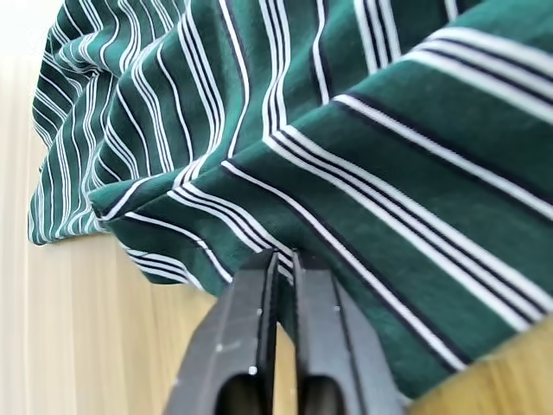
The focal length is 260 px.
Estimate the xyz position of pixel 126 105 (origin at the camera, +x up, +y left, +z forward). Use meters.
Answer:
(0.072, 0.094, 0.159)

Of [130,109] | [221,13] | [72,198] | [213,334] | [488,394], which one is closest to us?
[213,334]

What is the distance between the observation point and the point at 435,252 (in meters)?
0.075

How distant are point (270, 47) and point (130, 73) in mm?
100

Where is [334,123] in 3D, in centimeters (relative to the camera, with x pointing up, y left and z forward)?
(3.0, -1.6, 7.6)

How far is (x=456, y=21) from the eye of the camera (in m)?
0.064

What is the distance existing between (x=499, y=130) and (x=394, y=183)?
0.026 metres

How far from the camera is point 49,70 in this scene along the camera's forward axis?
9.43 inches

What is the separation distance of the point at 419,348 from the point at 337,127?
71 mm

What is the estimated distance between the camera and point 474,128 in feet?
0.215

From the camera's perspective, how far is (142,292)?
0.163 meters

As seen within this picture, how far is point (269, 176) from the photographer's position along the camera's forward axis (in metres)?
0.093

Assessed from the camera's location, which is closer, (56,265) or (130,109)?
(130,109)

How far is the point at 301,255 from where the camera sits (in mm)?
90

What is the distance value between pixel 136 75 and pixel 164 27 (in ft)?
0.178

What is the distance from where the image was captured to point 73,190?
0.705ft

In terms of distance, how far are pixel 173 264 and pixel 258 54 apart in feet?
0.343

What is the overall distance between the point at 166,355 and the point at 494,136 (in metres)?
0.172

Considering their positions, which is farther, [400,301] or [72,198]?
[72,198]

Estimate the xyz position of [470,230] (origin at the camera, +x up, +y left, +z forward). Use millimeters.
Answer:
(-1, -51, 71)

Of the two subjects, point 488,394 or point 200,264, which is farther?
point 200,264

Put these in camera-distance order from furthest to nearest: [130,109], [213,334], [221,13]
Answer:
[130,109] → [221,13] → [213,334]

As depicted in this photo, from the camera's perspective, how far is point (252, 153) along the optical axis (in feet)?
0.296
